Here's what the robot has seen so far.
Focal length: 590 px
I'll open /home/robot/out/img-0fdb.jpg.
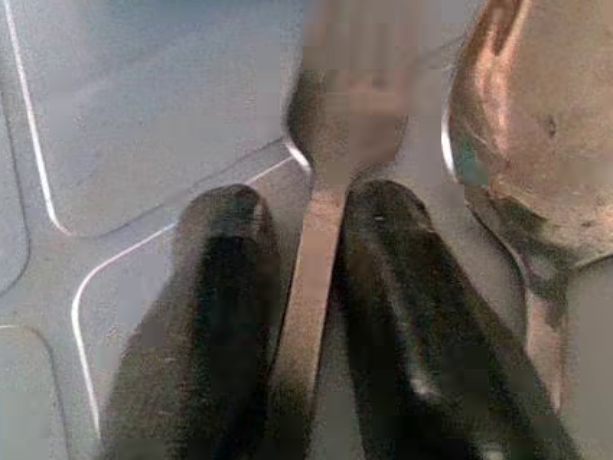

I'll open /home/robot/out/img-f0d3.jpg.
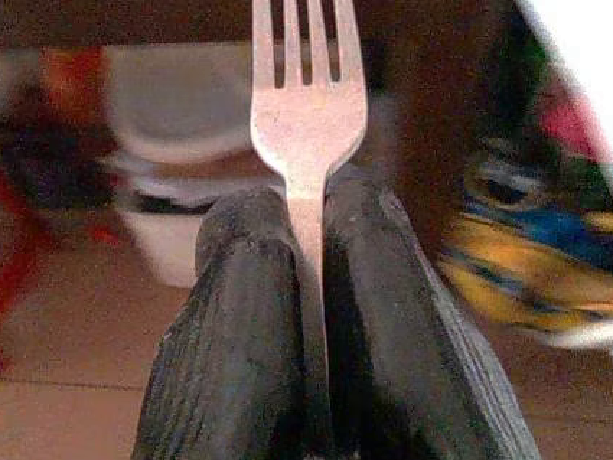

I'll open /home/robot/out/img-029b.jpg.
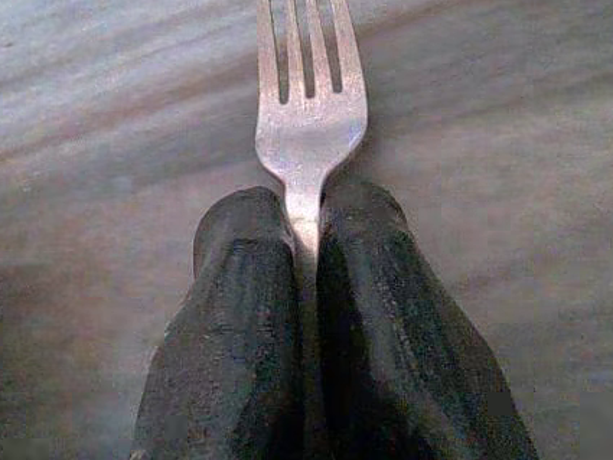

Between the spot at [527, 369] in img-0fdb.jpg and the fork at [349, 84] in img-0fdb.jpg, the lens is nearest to the spot at [527, 369] in img-0fdb.jpg.
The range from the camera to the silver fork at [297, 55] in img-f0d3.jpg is 121 mm.
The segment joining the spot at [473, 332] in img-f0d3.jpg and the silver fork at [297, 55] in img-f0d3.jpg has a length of 74 mm.
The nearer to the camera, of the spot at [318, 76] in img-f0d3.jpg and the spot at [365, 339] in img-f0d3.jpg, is the spot at [365, 339] in img-f0d3.jpg.
